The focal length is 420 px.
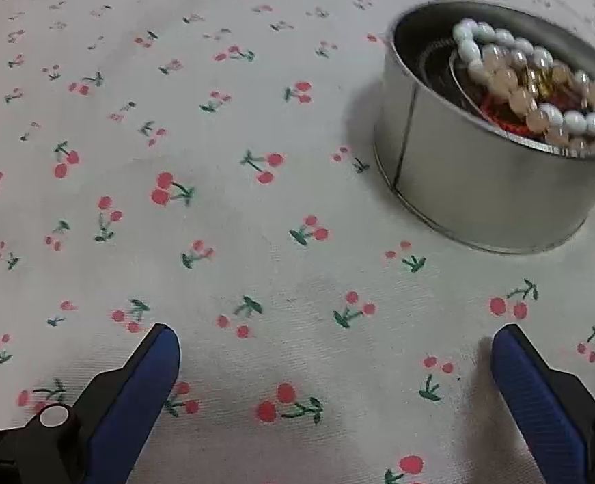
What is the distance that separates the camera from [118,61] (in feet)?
0.63

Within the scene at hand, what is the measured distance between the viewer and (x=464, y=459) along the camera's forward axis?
0.327 feet

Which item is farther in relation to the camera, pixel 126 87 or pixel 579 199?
pixel 126 87

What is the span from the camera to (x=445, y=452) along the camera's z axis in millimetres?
102

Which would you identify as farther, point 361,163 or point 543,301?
point 361,163

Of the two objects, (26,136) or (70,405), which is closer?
(70,405)

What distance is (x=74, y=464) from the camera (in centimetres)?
6.5

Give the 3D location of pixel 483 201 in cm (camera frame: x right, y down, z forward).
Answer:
(5.8, -1.2, 12.1)

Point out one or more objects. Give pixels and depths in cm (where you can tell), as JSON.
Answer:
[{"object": "pink bead bracelet", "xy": [513, 81]}, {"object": "round metal tin", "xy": [492, 186], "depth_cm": 11.5}, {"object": "cherry-print bedsheet", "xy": [130, 111], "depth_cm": 17.4}, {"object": "white bead bracelet", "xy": [479, 39]}]

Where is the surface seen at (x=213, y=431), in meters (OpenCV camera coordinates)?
(-0.025, 0.055, 0.112)

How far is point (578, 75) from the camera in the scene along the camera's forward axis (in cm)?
12.9

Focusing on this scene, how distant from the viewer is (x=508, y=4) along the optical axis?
8.51 inches

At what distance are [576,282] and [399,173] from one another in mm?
76

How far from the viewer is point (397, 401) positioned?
11.2 cm

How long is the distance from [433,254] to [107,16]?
230 millimetres

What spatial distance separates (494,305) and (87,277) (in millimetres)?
141

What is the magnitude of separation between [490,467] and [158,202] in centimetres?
14.2

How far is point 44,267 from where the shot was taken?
145 mm
